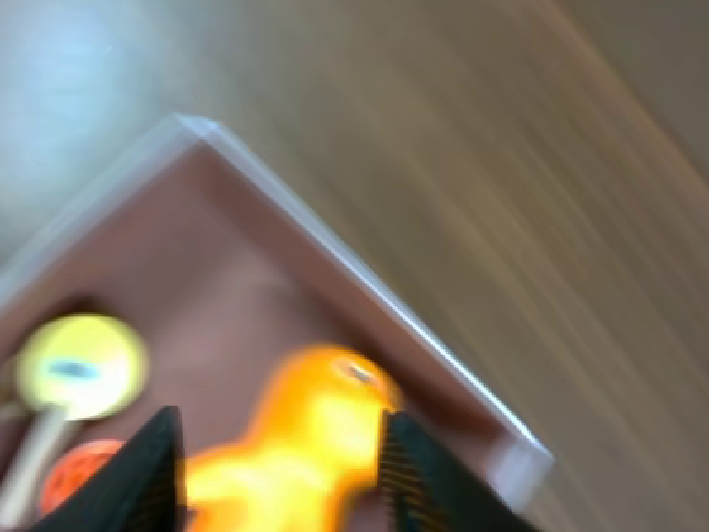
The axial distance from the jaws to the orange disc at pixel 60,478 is 10.2 centimetres.
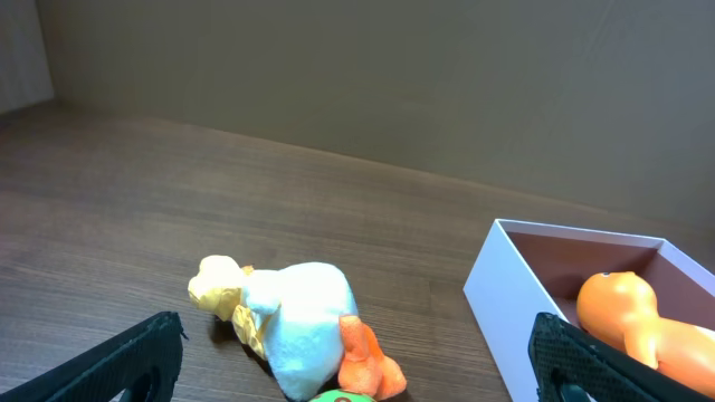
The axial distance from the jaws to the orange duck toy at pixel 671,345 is 13.4 centimetres.
